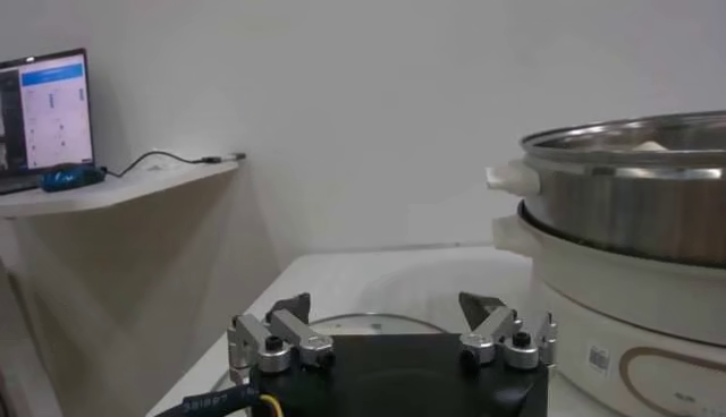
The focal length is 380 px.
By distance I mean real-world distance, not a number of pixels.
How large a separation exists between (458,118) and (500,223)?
32.8 cm

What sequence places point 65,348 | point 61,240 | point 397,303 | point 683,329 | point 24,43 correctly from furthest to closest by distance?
1. point 65,348
2. point 61,240
3. point 24,43
4. point 397,303
5. point 683,329

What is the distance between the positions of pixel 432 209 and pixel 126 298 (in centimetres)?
78.5

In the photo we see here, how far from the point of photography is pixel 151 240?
0.862 m

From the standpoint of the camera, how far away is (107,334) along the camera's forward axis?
3.202 ft

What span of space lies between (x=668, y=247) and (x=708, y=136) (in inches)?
10.29

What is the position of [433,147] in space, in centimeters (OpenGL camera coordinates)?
(12.9, 12.1, -68.1)

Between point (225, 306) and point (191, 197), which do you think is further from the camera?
point (225, 306)

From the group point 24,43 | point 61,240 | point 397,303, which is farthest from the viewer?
point 61,240

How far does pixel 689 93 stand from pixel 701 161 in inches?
19.72

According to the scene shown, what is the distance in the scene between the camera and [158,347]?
954mm

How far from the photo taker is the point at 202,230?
32.58 inches

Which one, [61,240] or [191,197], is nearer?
[191,197]

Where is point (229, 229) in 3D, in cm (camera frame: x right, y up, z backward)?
(-29.0, -3.2, -81.3)

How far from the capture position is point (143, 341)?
95.8 cm

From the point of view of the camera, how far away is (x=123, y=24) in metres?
0.730

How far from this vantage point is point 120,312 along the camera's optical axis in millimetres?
945

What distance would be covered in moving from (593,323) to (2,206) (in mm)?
684

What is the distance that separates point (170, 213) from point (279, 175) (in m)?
0.282

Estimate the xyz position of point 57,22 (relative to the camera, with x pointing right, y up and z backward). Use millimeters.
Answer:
(-623, 392, -757)

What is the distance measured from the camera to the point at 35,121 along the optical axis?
2.553ft

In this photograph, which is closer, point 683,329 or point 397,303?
point 683,329

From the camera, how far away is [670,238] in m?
0.235
